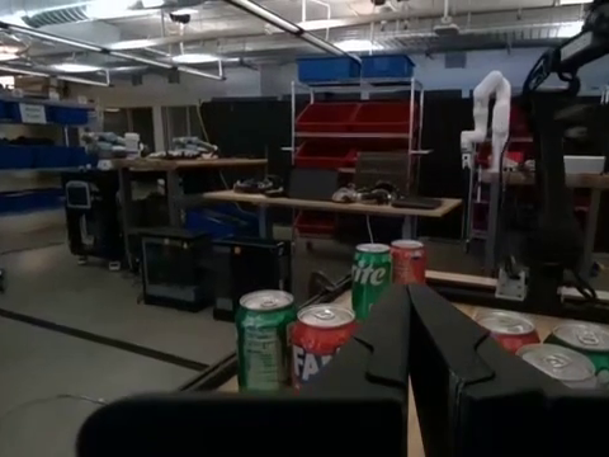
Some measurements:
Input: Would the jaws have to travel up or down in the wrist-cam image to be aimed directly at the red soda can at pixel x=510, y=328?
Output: down
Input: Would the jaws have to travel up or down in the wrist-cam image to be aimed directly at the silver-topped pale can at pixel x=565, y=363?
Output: down
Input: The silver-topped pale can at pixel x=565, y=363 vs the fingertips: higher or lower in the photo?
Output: Lower
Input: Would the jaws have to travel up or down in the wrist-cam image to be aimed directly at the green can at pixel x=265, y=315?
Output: down
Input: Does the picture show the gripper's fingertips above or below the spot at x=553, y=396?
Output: Above
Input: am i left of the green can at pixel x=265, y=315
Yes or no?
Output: No
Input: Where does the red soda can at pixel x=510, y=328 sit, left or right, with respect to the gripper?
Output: right
